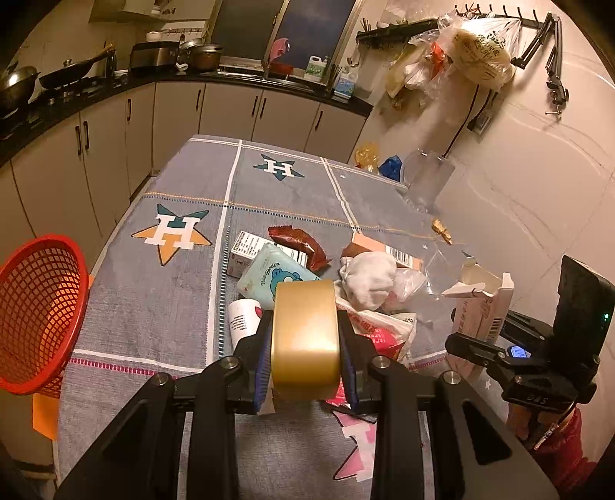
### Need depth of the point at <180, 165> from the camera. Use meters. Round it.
The point at <180, 165> sits about 0.36 meters away.

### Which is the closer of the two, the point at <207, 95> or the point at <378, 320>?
The point at <378, 320> is nearer.

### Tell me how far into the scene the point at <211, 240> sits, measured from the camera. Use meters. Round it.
About 0.27 meters from the camera.

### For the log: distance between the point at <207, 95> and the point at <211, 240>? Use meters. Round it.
Looks like 1.39 meters.

